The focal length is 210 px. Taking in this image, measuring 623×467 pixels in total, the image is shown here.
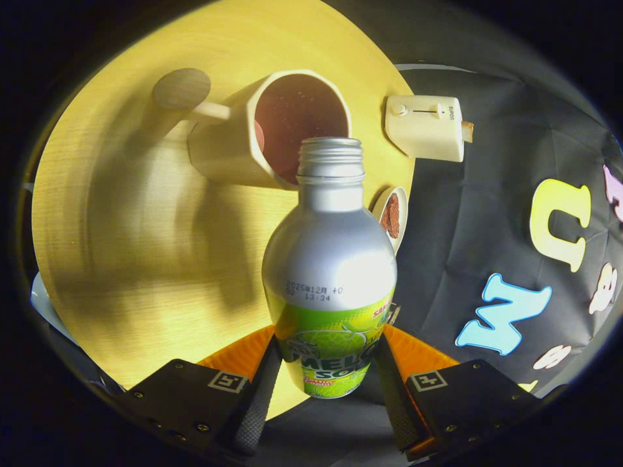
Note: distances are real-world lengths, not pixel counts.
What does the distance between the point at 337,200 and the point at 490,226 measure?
70.2 centimetres

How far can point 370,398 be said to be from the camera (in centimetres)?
64.9

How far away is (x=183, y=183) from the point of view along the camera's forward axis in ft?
0.577

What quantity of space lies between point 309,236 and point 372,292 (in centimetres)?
3.6

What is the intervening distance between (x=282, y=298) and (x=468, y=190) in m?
0.732

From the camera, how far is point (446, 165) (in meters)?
0.595

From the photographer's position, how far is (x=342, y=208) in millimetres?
85

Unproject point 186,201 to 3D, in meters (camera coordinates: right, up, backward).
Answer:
(-0.124, 0.037, -0.183)

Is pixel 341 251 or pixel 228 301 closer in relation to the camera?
pixel 341 251

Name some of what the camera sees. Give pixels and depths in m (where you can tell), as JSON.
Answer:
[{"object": "cream mug", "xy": [226, 146]}, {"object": "cream toaster", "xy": [427, 126], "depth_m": 0.347}, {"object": "yellow wooden table", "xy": [116, 246]}, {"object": "round brown coaster", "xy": [180, 90]}, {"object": "silver bottle", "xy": [329, 259], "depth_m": 0.078}, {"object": "small white dish", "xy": [392, 217], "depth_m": 0.497}]

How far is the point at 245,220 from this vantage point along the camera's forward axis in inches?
9.37

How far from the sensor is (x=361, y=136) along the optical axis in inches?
13.97

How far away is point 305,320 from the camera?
84mm

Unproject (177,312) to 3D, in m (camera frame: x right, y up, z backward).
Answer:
(-0.156, -0.100, -0.192)

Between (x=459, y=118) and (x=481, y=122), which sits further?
(x=481, y=122)

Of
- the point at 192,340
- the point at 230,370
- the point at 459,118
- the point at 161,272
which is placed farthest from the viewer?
the point at 459,118

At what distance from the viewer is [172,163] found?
161mm

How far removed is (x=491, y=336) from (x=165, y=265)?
909mm
